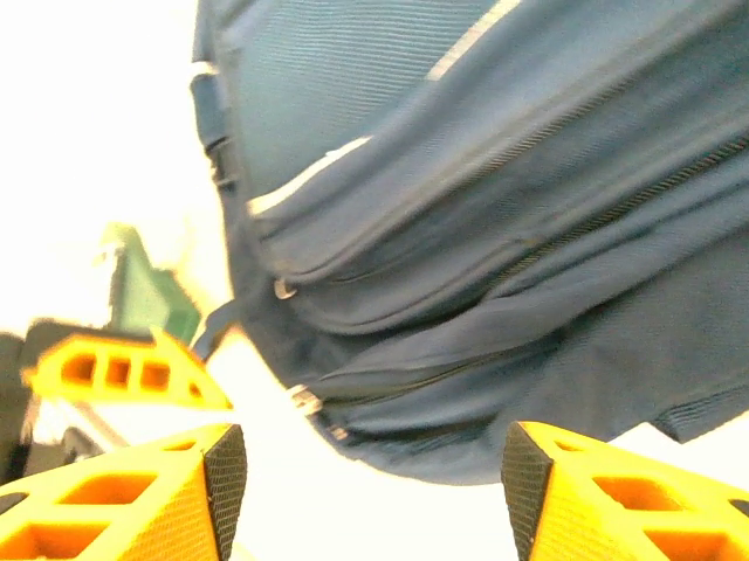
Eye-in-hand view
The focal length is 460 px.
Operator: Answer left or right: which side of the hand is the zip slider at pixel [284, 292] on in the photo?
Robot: left
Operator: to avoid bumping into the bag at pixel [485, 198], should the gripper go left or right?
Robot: left
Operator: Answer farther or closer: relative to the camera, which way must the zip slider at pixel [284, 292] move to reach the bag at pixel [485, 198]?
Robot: closer
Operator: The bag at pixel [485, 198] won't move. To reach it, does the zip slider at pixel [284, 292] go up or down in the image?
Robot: up
